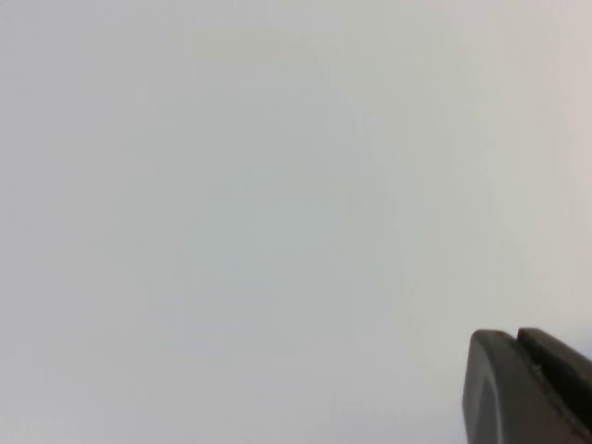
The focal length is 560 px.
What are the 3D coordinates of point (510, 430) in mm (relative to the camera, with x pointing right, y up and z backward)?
(29, -27, -76)

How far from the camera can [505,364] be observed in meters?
0.09

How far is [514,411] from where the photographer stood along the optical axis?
3.16 inches

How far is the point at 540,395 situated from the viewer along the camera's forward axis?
8.4cm

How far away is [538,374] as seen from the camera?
0.301 feet

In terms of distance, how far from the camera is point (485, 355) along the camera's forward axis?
101 mm

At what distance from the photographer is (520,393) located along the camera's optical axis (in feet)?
0.28

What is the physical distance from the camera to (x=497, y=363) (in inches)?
3.72

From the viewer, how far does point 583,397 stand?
8.7 centimetres

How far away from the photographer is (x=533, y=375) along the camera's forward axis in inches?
3.55
